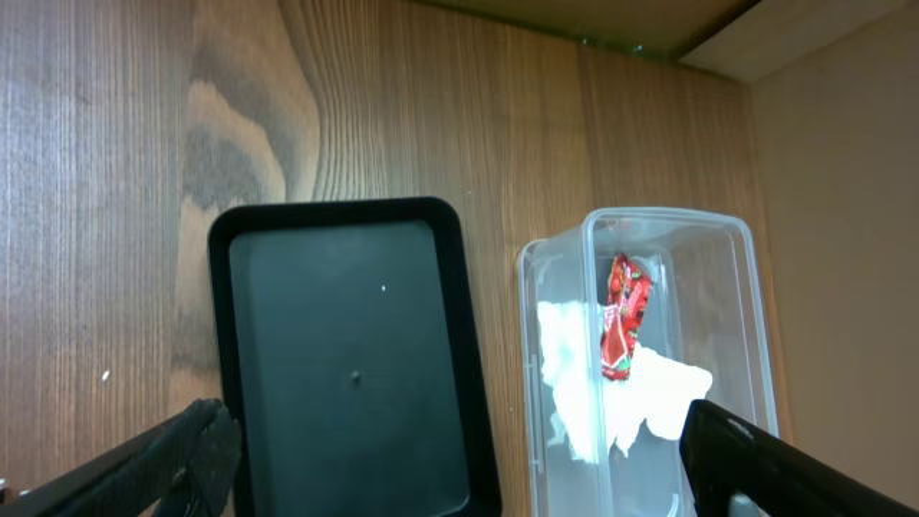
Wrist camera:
### What's the approach-axis offset to the black tray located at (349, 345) from the fingertips?
Approximately 23.5 centimetres.

### Should you shift left or right to be lined up with the black tray?
Left.

